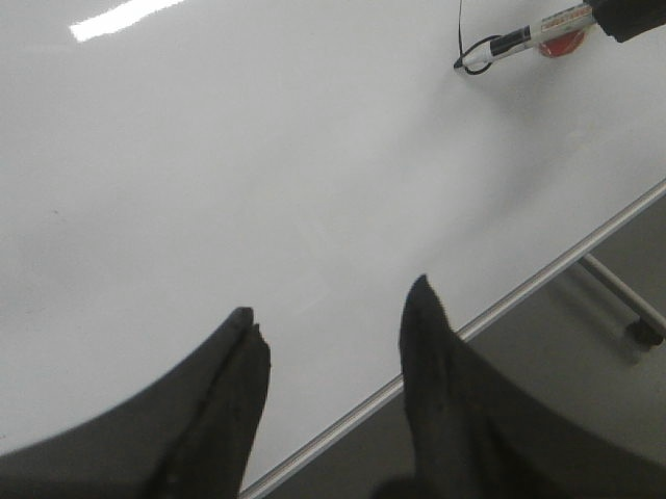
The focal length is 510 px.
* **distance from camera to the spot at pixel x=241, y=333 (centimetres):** 10.5
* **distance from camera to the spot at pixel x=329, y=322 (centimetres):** 40.1
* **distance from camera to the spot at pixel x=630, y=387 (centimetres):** 110.3
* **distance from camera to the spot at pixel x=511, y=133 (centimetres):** 43.3
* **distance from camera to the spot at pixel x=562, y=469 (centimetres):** 6.1
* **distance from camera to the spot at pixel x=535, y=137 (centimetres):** 44.6
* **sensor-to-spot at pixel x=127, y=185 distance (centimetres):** 30.5
